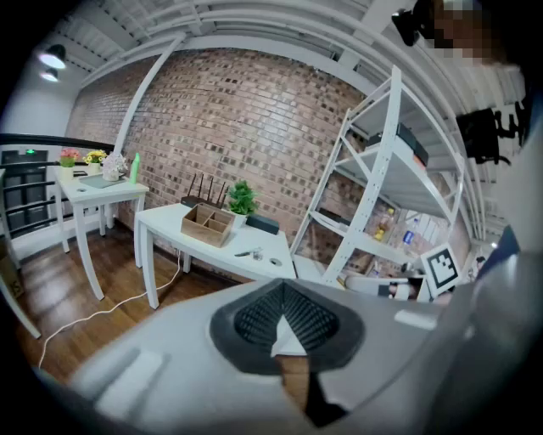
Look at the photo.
**What is the depth value of the box at column 208, row 223, in m?**
0.529

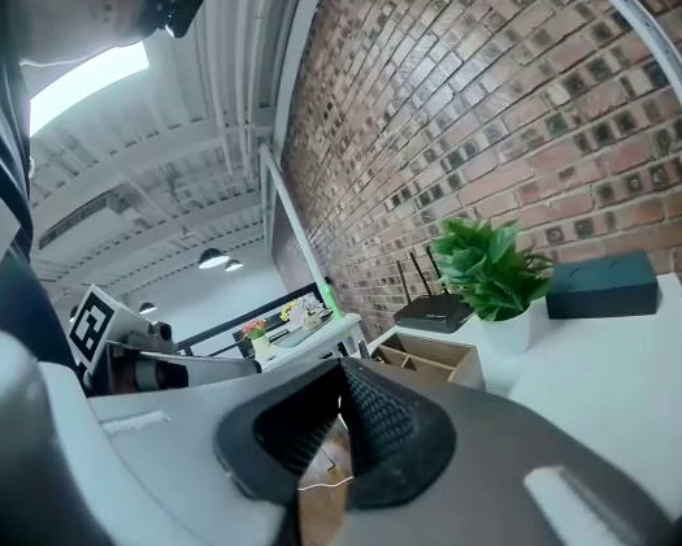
**What is the depth value of the surface at column 446, row 170, in m?**
0.538

